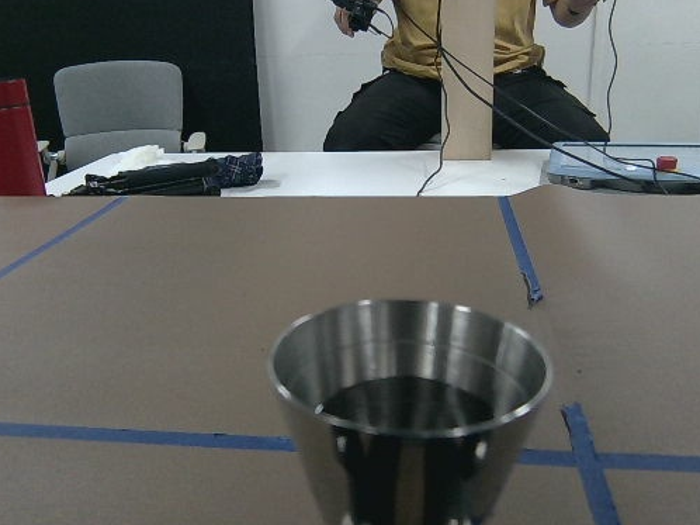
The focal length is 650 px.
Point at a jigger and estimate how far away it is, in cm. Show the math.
Position in the image: (411, 477)
Opposite edges: (290, 429), (527, 429)
Span in pixels = 527 - 290 = 237 px
Actual span ~ 6.6 cm
Distance from the camera = focal length * actual span / span in pixels = 650 * 6.6 / 237 = 18.1 cm
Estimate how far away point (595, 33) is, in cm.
235.2
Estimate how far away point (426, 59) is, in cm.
159.6
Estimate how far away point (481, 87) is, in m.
1.200
